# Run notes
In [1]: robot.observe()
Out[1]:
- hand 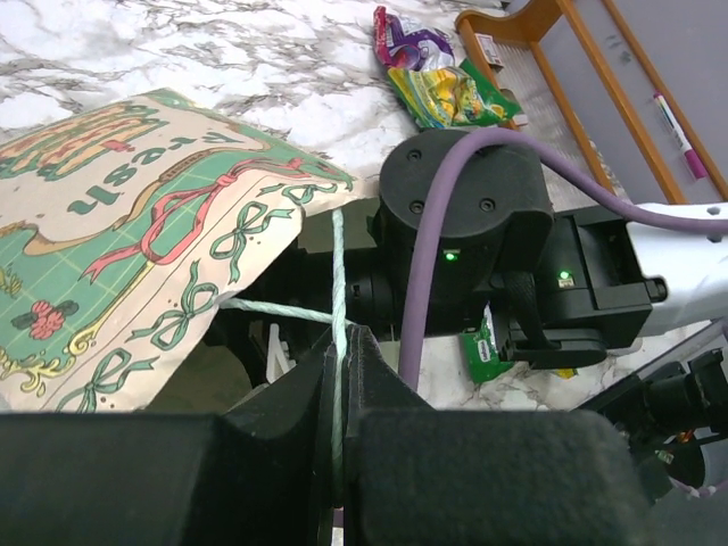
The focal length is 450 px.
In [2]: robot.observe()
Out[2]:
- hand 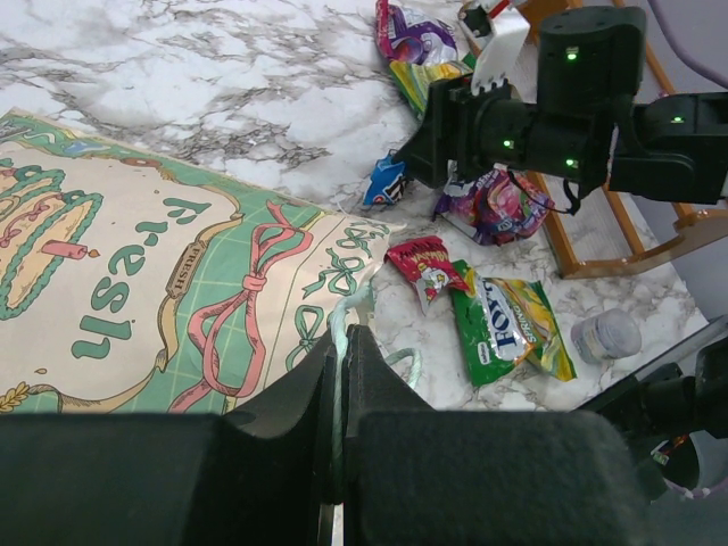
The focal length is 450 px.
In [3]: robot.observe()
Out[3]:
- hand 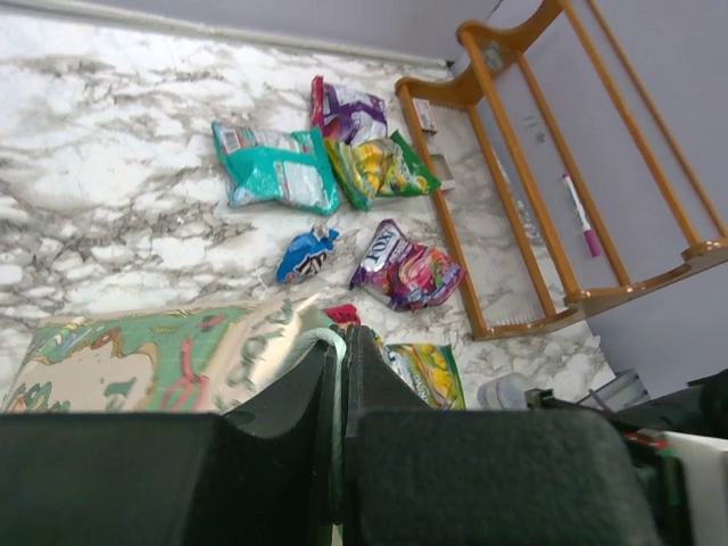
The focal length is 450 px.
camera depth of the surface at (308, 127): 686mm
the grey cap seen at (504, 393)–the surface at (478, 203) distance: 359mm
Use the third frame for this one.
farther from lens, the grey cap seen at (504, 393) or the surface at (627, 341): The surface at (627, 341)
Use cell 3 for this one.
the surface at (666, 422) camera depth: 256mm
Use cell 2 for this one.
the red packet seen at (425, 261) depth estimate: 467mm
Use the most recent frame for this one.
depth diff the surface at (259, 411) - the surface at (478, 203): -725mm
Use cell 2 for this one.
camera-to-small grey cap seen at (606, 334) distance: 532mm
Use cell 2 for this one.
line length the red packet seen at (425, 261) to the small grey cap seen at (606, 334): 250mm
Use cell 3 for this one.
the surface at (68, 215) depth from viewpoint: 464mm
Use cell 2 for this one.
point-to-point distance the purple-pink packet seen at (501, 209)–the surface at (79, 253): 455mm
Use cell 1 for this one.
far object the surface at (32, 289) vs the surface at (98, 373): The surface at (32, 289)
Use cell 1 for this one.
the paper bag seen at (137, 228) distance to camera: 150mm
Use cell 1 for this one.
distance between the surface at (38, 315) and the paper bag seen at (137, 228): 41mm
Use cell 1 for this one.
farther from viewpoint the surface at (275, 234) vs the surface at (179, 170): The surface at (179, 170)
